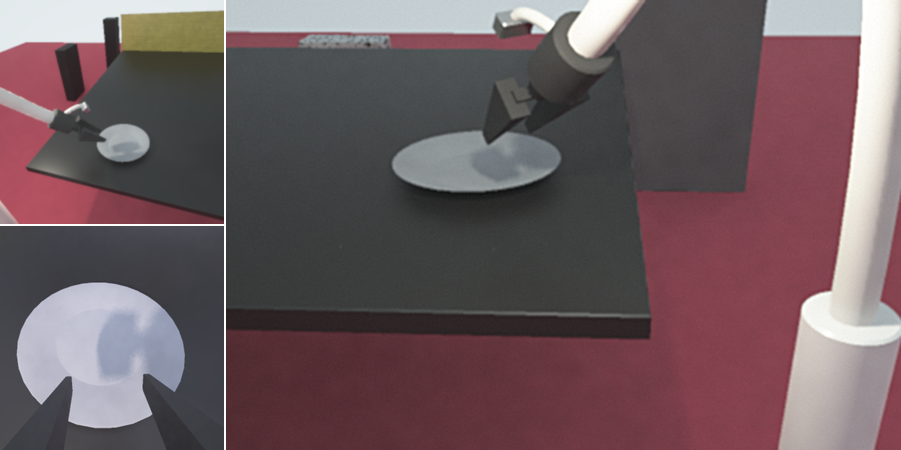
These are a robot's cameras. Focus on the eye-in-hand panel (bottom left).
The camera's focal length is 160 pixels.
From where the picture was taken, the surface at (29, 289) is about 12.1 inches away.
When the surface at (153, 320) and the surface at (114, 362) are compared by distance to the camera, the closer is the surface at (114, 362).
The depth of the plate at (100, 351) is 9.7 inches.
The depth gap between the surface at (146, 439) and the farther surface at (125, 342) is 2.6 inches.
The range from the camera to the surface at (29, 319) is 9.6 inches.
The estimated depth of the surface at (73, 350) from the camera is 9.6 inches.
